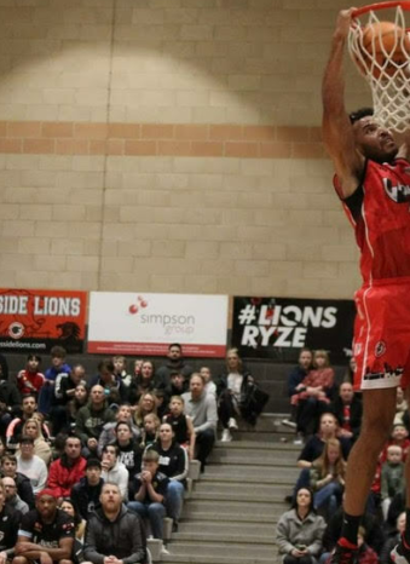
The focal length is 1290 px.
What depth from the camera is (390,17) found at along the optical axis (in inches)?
710

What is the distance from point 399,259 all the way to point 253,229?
13.7 metres

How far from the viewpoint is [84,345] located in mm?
20300

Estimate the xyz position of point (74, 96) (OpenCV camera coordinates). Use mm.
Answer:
(-2121, -3010, 21020)

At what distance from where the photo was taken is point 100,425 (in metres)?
17.3

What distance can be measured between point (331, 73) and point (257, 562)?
387 inches

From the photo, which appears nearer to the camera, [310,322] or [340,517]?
[340,517]

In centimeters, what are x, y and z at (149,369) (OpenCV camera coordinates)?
(-79, 125, 1832)

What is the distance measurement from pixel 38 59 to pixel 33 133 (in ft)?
4.03

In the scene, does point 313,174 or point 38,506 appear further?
point 313,174

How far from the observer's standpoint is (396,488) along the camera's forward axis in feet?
50.3

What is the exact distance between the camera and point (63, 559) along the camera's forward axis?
13351mm

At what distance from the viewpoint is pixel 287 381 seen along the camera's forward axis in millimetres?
19705

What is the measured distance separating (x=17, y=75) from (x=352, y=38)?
14410 millimetres

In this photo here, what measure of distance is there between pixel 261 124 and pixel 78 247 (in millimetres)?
3528

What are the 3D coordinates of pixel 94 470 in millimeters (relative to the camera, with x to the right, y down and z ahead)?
(-1243, 2124, 14466)

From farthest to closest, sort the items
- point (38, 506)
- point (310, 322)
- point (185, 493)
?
point (310, 322), point (185, 493), point (38, 506)

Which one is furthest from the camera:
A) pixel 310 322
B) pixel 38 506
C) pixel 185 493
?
pixel 310 322

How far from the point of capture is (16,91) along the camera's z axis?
21.1 m

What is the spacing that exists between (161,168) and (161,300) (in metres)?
2.15

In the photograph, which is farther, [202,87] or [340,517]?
[202,87]

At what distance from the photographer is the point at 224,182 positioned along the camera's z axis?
67.4 ft

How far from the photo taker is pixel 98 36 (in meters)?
21.1
